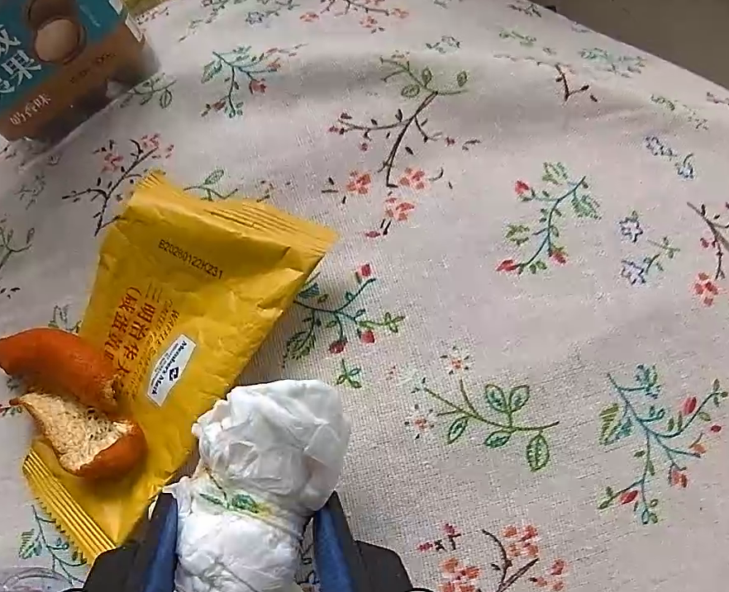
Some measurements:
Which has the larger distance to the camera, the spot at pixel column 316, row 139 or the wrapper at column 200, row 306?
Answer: the spot at pixel column 316, row 139
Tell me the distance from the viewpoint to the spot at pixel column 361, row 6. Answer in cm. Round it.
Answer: about 23 cm
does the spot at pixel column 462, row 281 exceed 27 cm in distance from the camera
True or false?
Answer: false
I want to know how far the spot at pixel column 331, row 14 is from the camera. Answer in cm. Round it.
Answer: about 23 cm
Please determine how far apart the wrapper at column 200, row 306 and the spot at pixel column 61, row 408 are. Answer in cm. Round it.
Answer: about 6 cm
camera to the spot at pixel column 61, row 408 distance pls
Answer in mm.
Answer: about 150 mm
